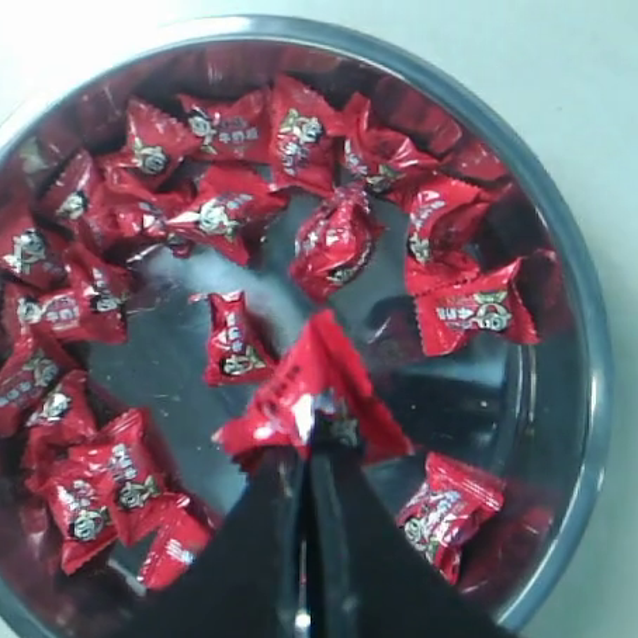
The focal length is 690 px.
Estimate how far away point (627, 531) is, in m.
0.240
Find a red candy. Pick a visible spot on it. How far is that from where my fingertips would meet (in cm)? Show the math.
Where the fingertips would meet: pixel (309, 492), depth ≈ 12.0 cm
Red candy: pixel (460, 498), depth ≈ 23.2 cm
Forward = object depth - fingertip depth = 23.2 - 12.0 = 11.2 cm
Right of the fingertips ≈ 5.0 cm
Down from the fingertips ≈ 3.2 cm
Total distance = √(forward² + right² + down²) = √(11.2² + 5.0² + 3.2²) = 12.7 cm
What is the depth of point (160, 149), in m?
0.241
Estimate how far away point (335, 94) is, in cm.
23.4
